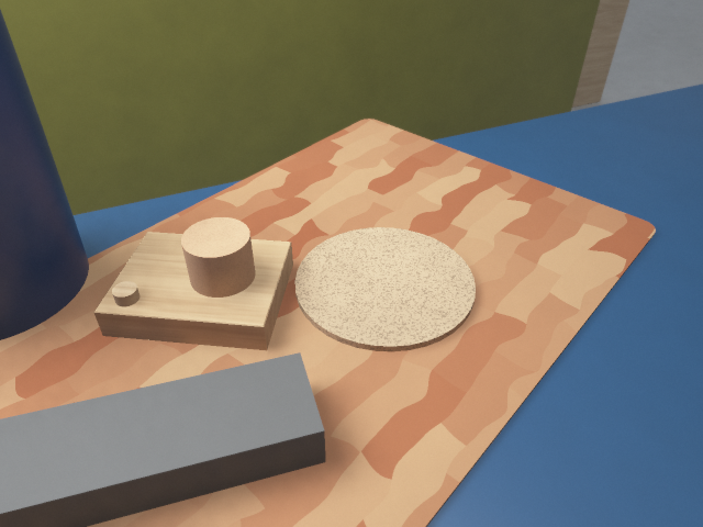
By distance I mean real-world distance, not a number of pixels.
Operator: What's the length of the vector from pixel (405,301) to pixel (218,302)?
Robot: 0.10 metres
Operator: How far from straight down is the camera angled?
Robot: 51°
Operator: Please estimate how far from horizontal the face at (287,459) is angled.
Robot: 90°
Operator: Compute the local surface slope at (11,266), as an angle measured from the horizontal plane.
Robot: 89°
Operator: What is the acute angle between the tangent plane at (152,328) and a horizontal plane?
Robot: 90°
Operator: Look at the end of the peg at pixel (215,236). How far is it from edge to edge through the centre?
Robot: 0.04 metres
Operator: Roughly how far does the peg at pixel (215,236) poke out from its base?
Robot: 0.03 metres
